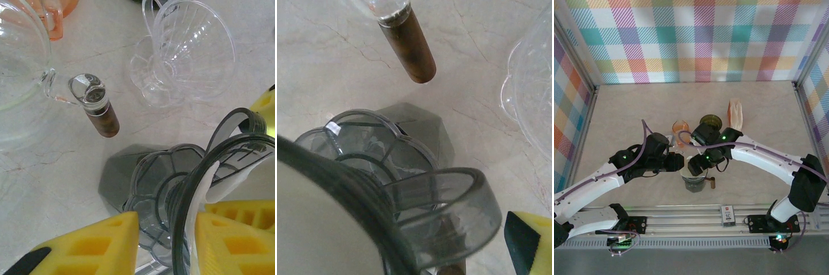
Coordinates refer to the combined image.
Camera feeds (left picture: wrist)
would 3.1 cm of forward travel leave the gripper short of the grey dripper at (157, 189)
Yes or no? Yes.
